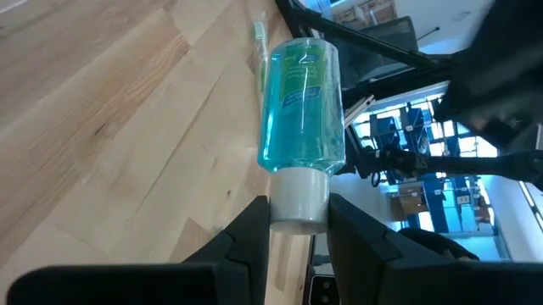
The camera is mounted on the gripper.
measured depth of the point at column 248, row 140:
33.7 centimeters.
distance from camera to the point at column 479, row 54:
13.0 centimeters.
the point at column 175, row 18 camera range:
26.8 centimeters.
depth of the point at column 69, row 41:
17.8 centimeters.
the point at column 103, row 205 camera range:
17.7 centimeters.
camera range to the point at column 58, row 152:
16.1 centimeters.
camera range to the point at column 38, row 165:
15.1 centimeters.
